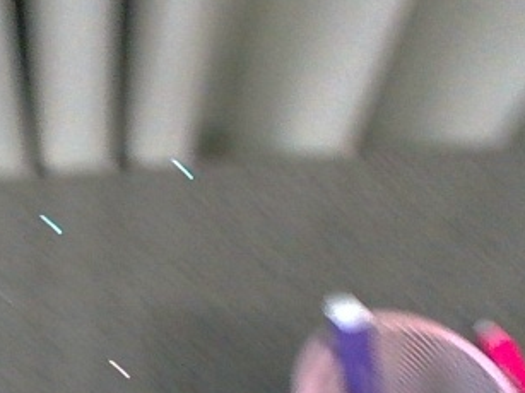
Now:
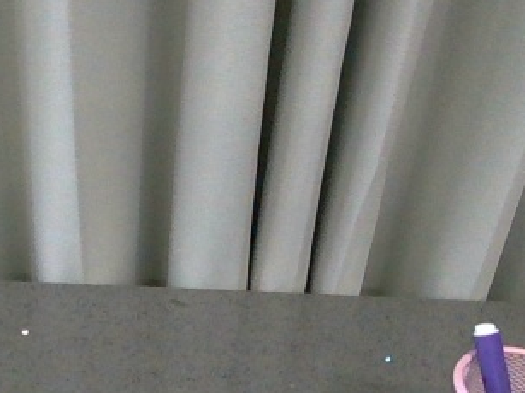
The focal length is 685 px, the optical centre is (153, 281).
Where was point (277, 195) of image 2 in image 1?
[49, 38]
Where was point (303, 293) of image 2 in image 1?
[112, 164]
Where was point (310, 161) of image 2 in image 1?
out of view
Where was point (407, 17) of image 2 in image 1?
out of view
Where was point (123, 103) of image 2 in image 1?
out of view
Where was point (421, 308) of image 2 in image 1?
[267, 173]
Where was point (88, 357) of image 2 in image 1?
out of view
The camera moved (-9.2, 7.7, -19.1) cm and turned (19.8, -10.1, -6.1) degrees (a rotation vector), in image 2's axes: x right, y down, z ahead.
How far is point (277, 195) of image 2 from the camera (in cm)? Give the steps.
In image 1: (49, 38)
Lens distortion: small
Corrected for the turn = (49, 38) rotated by (-19.8, 10.1, 6.1) degrees = (186, 283)
Parallax in x = 186 - 277 = -91 px
Pixels from centre = 186 - 153 = 33 px
Depth = (focal length × move right - pixels from centre × move ahead) / parallax = (685 × (-9.2) - 33 × (-19.1)) / (-91) = (-6302 - (-630.3)) / (-91) = -5671.7 / (-91) = 62.3 cm
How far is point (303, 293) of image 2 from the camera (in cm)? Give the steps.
In image 1: (112, 164)
Lens distortion: small
Corrected for the turn = (112, 164) rotated by (-19.8, 10.1, 6.1) degrees = (234, 406)
Parallax in y = 406 - 293 = 113 px
Pixels from centre = 406 - 281 = 125 px
Depth = (focal length × move down - pixels from centre × move ahead) / parallax = (685 × 7.7 - 125 × (-19.1)) / 113 = (5274.5 - (-2387.5)) / 113 = 7662 / 113 = 67.8 cm
